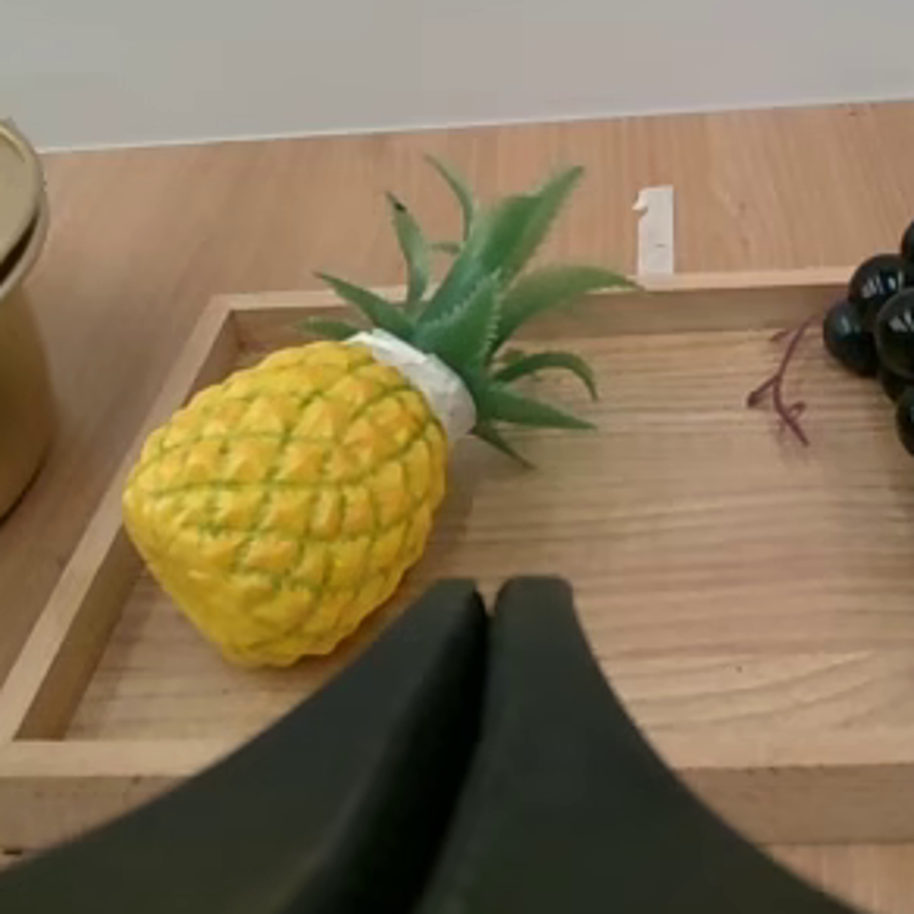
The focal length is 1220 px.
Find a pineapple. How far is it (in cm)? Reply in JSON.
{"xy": [280, 508], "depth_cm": 23.3}
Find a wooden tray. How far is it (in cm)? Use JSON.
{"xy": [771, 590], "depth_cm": 27.2}
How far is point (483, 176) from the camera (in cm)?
45.4
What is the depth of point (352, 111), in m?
0.488
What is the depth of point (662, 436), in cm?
31.6
